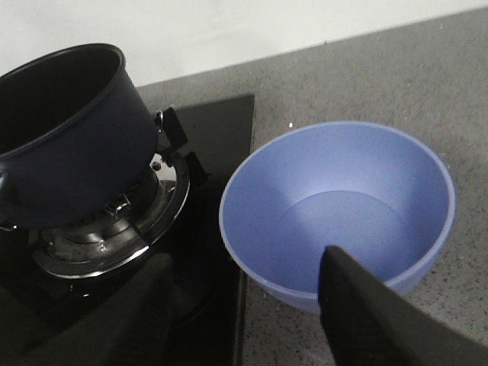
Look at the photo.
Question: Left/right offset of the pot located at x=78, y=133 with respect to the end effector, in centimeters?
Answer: 11.7 cm to the left

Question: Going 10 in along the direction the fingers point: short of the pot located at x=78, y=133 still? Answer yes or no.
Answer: No

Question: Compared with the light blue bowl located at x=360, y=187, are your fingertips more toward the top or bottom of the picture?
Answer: Bottom

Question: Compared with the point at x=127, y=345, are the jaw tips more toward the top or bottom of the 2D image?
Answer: Top

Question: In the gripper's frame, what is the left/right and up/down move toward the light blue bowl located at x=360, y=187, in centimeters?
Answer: 9.6 cm to the right / 4.8 cm down

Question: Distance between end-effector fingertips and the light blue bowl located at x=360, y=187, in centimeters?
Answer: 21.6 cm

